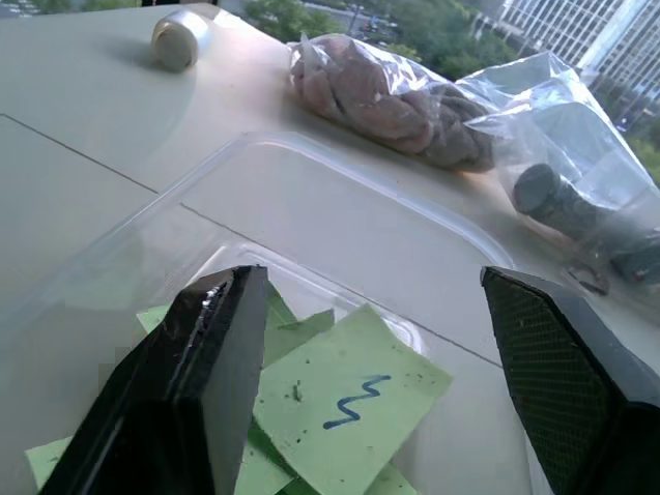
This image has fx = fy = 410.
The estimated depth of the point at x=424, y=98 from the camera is 416 mm.
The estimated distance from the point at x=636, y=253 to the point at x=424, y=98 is 247 mm.
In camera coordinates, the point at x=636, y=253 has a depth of 368 mm.
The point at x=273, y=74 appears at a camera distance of 494 mm.
